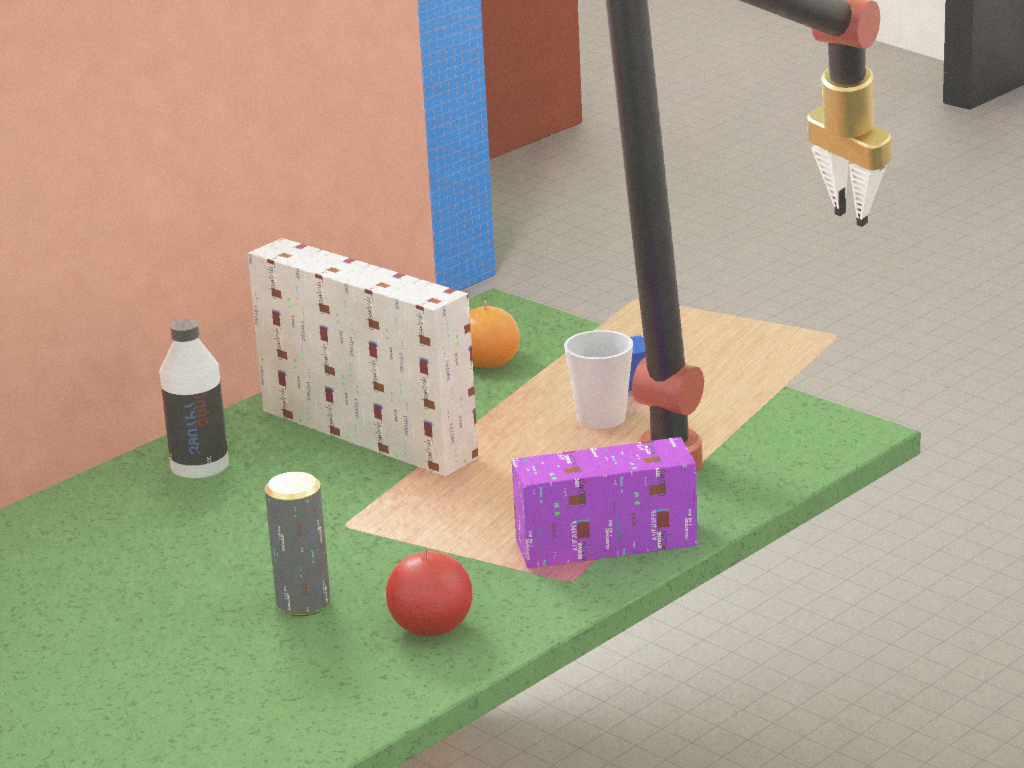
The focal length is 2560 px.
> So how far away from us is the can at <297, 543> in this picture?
2.4m
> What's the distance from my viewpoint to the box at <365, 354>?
2.7m
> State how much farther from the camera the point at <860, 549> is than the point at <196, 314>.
0.9m
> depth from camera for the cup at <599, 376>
2.8m
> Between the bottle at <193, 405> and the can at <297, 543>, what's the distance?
0.3m
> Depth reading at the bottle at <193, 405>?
2.7m
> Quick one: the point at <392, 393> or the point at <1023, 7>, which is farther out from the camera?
the point at <1023, 7>
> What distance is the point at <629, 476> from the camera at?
2.5m
